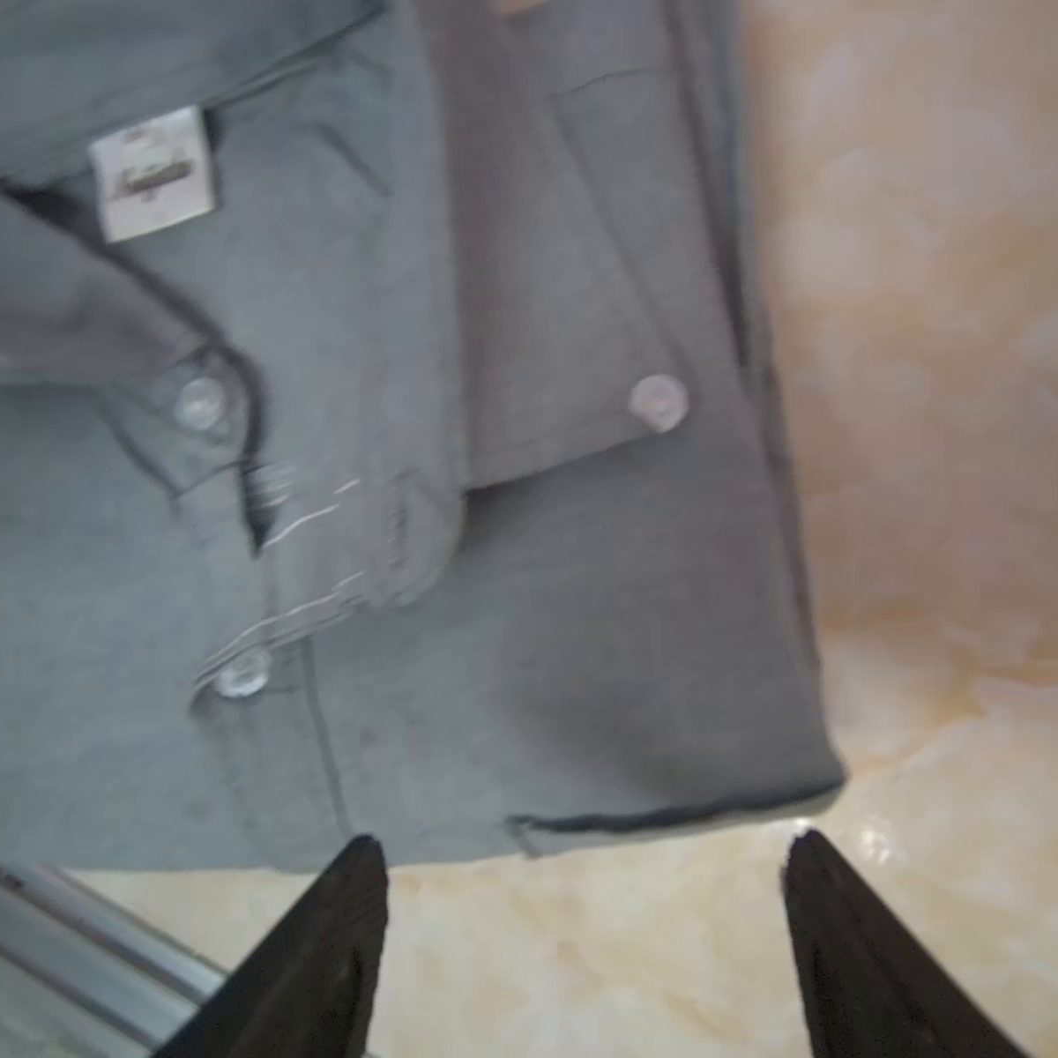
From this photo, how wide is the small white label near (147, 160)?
Looks like 3.0 cm.

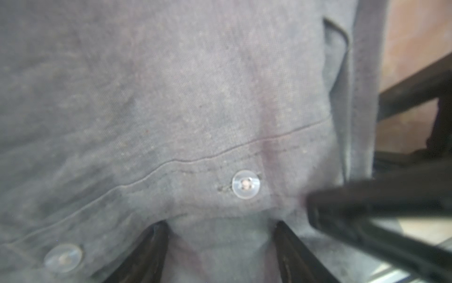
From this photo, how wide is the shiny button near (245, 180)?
Looks like 1.4 cm.

